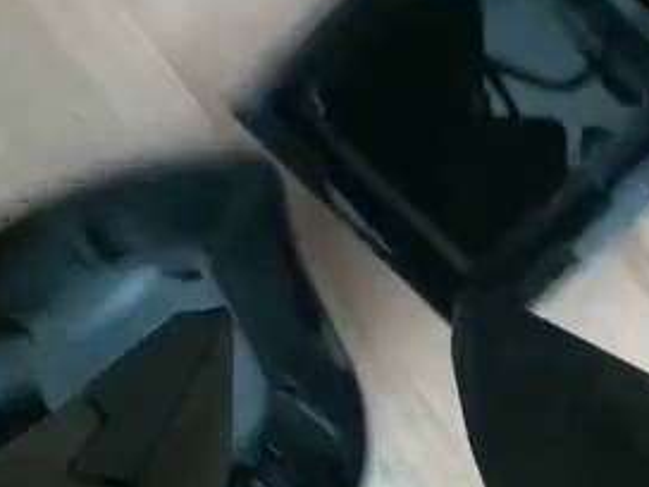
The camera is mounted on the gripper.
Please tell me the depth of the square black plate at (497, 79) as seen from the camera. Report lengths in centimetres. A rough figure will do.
14
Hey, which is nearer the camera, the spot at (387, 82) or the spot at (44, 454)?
spot at (44, 454)
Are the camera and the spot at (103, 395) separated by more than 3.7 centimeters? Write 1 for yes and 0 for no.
1
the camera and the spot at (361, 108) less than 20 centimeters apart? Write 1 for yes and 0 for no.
1
